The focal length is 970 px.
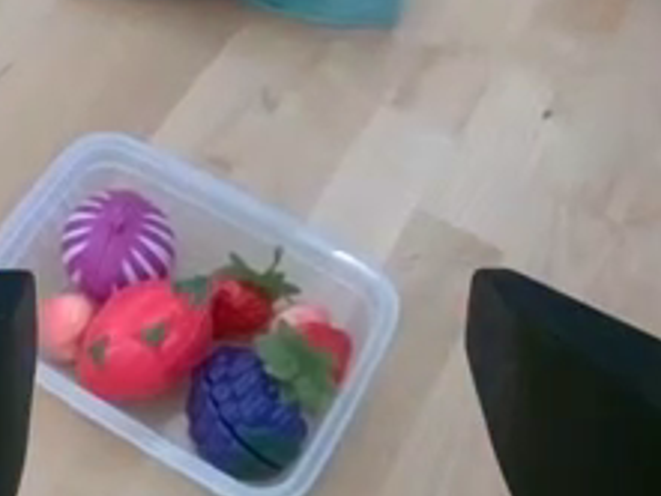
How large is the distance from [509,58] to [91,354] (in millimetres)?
304

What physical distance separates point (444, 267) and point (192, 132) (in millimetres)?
150

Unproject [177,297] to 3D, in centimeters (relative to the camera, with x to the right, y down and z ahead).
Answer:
(-6.8, 2.1, 42.4)

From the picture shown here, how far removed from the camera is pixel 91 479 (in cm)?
43.2

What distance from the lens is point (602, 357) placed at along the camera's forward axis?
0.286 ft

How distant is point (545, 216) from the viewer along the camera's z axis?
0.529 m

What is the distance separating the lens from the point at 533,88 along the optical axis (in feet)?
1.864

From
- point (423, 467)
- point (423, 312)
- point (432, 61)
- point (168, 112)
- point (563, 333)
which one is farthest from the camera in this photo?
point (432, 61)

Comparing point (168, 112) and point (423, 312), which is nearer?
point (423, 312)

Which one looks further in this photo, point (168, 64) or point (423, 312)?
point (168, 64)

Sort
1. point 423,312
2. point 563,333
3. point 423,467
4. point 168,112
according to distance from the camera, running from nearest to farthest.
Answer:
point 563,333 < point 423,467 < point 423,312 < point 168,112

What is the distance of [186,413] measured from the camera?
0.431 m

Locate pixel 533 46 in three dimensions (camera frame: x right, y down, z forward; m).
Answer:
(0.116, -0.119, 0.583)

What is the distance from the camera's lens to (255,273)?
46.5 cm

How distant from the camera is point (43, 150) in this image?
0.507 meters

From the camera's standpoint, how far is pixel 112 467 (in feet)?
1.429

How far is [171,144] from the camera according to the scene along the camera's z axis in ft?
1.704

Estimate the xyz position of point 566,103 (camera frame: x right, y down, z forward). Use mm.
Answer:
(130, -83, 566)

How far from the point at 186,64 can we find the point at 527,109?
193mm

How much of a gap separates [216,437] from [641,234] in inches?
9.99

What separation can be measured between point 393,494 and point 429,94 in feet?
0.737

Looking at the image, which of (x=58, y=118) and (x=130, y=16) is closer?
(x=58, y=118)

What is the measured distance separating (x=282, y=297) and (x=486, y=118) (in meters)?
0.172
